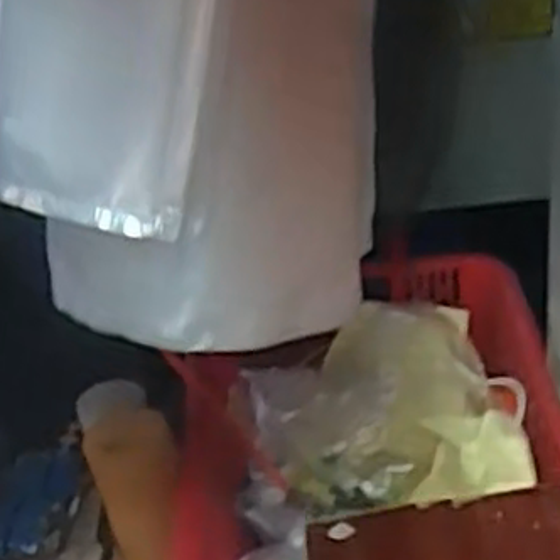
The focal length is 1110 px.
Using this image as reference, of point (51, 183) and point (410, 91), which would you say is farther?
point (410, 91)

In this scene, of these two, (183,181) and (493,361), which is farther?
(493,361)

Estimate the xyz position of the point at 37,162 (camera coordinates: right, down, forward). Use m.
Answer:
(-0.131, -0.063, 0.606)

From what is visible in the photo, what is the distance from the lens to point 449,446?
103.0 cm

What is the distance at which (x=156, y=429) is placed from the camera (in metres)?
1.018

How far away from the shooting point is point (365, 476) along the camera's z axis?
42.50 inches

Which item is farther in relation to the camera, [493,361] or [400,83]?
[400,83]

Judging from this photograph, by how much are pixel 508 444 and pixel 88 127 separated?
21.43 inches

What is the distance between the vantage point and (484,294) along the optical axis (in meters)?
1.175

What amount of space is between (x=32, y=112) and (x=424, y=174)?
89.9 cm

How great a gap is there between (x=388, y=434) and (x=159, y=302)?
0.491m

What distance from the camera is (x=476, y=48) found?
127.6cm

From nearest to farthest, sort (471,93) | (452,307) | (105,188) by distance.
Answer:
(105,188) → (452,307) → (471,93)

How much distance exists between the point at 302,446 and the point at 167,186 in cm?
52.8

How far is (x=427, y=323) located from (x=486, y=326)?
0.233ft

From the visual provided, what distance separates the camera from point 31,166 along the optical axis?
608 millimetres

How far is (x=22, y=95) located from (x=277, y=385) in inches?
21.66

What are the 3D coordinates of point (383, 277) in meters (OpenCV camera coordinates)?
(0.111, -0.002, 1.185)

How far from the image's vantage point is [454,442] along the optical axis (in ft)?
3.342

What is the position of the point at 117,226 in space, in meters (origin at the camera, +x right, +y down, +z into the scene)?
(-0.088, -0.028, 0.603)

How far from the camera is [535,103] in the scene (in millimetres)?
1302

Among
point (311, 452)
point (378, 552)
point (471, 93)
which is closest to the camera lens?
point (378, 552)

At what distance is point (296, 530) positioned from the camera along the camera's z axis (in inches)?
39.73
